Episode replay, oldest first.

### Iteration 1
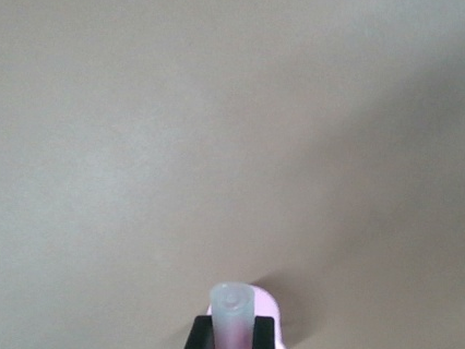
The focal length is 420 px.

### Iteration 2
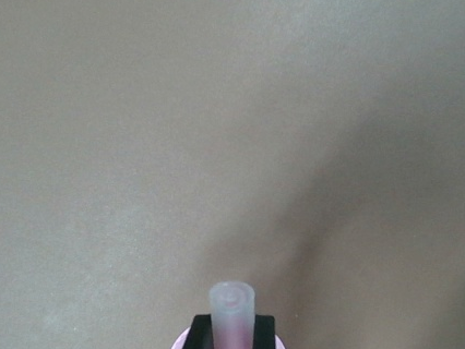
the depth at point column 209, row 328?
About 150 millimetres
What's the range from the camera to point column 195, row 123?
About 279 millimetres
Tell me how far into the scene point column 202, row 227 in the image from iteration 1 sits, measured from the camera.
About 474 millimetres

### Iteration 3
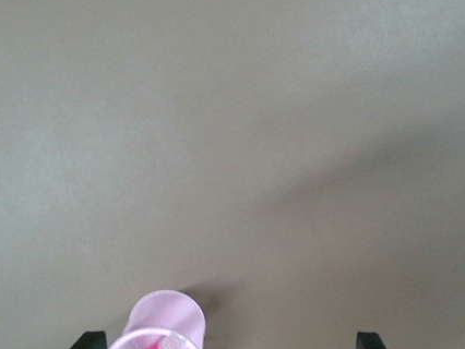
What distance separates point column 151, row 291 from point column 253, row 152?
About 189 millimetres
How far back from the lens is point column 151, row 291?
About 464 millimetres

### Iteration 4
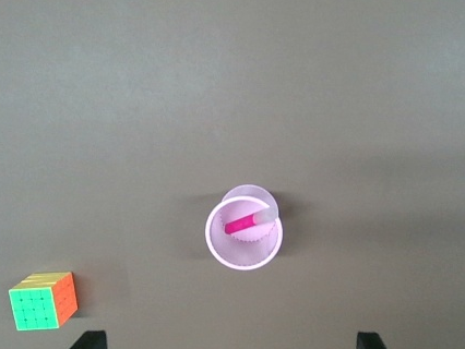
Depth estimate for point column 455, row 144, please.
About 551 millimetres

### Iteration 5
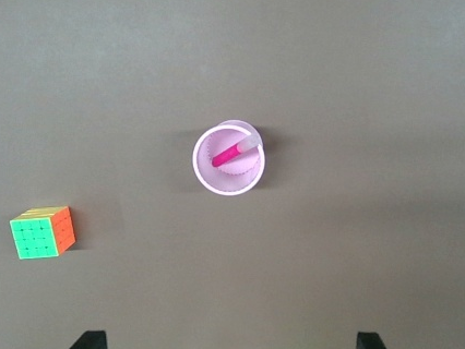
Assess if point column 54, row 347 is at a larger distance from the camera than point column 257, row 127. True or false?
True
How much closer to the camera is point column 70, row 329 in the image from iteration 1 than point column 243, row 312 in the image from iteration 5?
182 millimetres
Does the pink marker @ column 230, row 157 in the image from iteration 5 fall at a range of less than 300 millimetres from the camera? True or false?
False
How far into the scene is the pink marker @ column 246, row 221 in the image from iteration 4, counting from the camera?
About 547 millimetres
